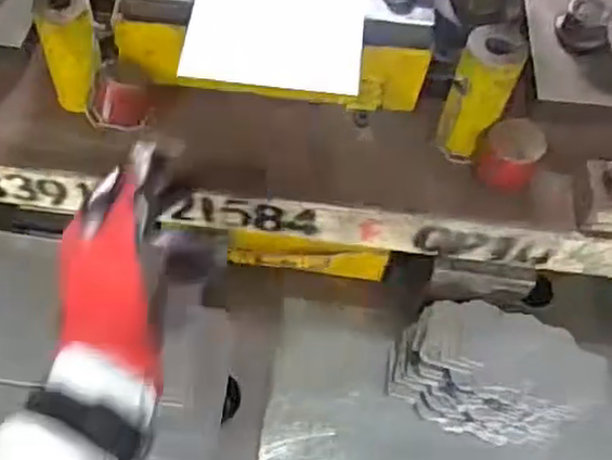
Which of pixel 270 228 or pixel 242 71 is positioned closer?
pixel 242 71

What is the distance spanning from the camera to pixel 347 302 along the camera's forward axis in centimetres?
65.6

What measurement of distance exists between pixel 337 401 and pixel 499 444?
12.6 centimetres

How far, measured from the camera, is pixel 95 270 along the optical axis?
40.1 centimetres

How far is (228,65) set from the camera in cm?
50.0

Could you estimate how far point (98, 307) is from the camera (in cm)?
39.4

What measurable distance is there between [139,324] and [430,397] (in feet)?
0.94

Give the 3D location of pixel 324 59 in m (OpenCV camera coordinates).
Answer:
(0.012, -0.117, 0.510)

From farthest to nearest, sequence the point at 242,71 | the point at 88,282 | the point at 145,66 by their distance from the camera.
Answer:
the point at 145,66, the point at 242,71, the point at 88,282

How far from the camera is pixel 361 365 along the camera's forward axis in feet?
2.01

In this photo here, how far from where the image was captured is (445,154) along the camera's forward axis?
1.891ft

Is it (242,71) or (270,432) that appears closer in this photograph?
(242,71)

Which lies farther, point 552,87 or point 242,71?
point 552,87

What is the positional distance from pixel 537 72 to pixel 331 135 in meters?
0.17

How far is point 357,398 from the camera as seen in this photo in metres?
0.60

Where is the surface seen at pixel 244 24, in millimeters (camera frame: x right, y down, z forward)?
(-44, -146, 522)

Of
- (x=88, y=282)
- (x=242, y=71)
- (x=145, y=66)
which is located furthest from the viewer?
(x=145, y=66)

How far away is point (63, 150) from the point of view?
59.8cm

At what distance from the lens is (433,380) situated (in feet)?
1.91

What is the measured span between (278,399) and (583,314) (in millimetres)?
288

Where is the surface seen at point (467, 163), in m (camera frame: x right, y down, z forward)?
(0.119, -0.051, 0.573)

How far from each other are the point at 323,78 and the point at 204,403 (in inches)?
10.34

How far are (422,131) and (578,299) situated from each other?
234 mm
